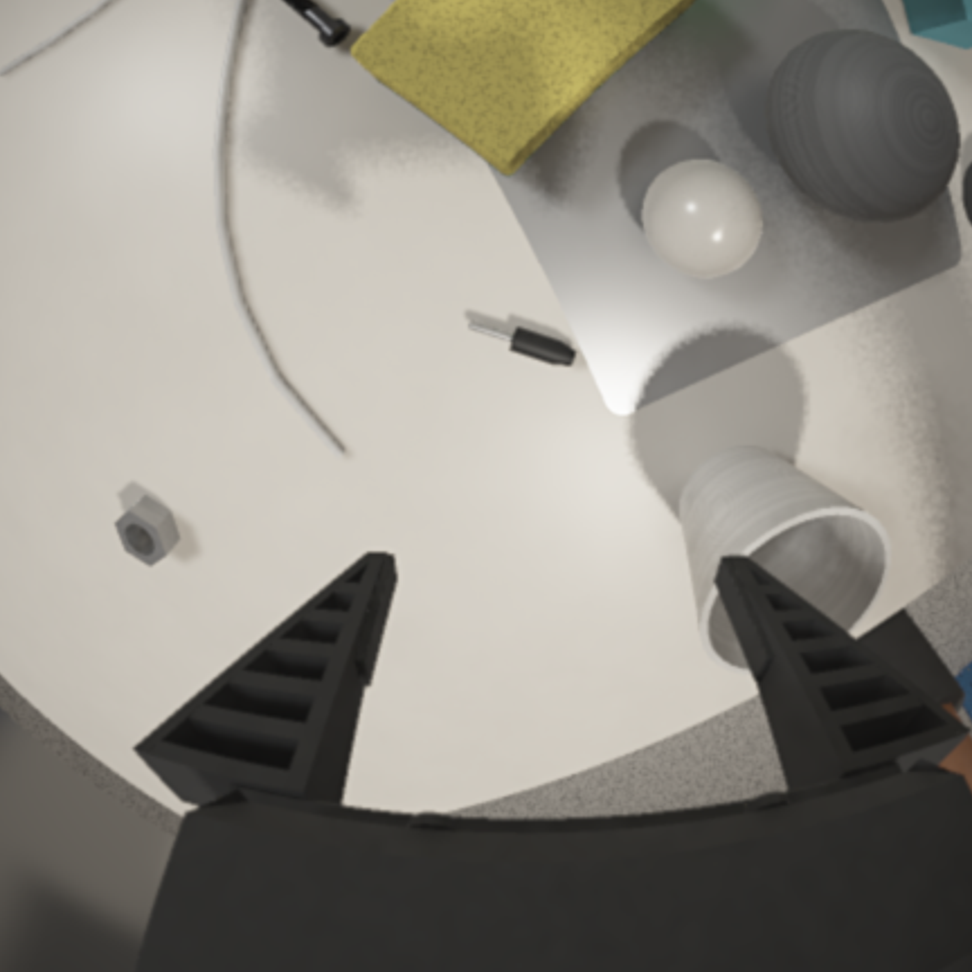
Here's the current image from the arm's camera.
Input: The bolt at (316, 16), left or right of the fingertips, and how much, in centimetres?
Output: left by 8.2
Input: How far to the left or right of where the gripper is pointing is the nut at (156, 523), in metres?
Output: left by 0.197
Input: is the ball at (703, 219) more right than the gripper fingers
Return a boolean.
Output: True
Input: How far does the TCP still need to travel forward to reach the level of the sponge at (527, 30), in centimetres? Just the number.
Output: 9.0
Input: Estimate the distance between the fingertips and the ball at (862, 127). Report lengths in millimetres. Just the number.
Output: 150
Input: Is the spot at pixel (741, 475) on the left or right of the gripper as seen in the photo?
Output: right
